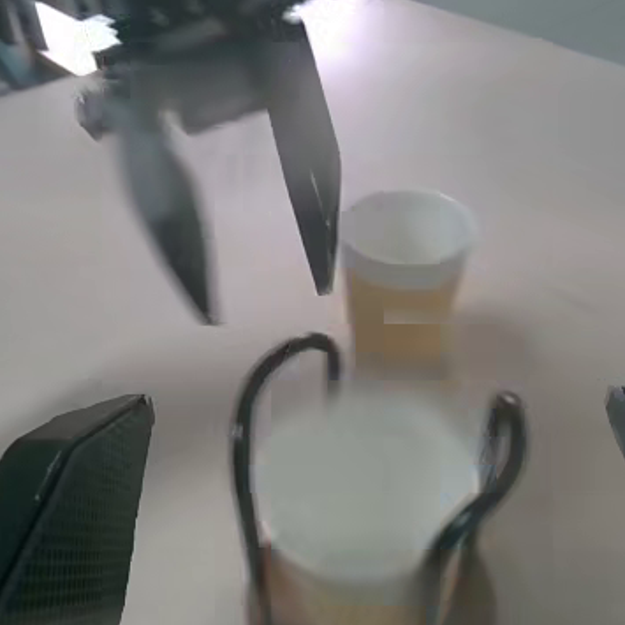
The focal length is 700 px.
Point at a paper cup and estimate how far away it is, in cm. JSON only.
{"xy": [388, 307], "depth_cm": 35.5}
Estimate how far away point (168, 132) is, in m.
0.21
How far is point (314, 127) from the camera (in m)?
0.22
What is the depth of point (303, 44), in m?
0.21
